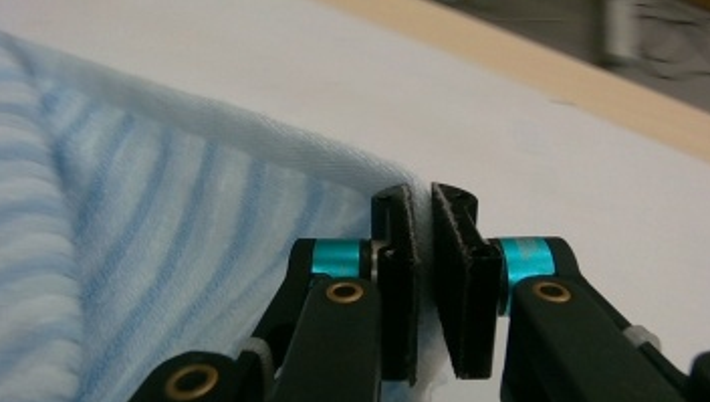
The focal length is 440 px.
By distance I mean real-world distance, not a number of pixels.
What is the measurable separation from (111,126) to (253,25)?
0.291ft

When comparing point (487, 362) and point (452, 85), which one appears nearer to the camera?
point (487, 362)

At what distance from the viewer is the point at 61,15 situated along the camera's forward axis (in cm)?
20.9

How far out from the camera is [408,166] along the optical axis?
7.32 inches

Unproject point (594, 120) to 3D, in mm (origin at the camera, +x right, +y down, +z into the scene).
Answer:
(123, -42, 221)

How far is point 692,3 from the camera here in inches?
65.05

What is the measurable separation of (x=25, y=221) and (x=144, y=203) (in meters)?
0.037

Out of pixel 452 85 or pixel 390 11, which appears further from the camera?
pixel 390 11

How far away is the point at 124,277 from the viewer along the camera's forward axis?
0.128m

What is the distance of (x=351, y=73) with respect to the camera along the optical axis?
214 millimetres

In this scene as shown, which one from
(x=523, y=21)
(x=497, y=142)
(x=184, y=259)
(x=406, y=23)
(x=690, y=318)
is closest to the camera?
(x=184, y=259)

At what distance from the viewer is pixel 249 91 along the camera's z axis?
0.648ft

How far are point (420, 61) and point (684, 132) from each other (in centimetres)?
14.9

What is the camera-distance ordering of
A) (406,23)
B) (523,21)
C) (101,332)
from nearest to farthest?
(101,332)
(406,23)
(523,21)

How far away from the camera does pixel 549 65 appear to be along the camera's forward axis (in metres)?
0.243

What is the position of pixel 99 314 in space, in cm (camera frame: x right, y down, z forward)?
(-6.8, 3.0, 11.8)

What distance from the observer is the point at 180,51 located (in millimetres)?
206

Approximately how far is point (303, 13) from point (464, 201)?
17.8 cm

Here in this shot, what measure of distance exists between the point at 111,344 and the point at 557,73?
24.1cm

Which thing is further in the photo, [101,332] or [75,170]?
[75,170]

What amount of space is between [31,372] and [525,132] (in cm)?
20.7

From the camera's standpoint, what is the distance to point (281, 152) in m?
0.162

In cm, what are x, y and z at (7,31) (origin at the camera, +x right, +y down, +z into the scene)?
(-15.1, -7.4, 19.8)
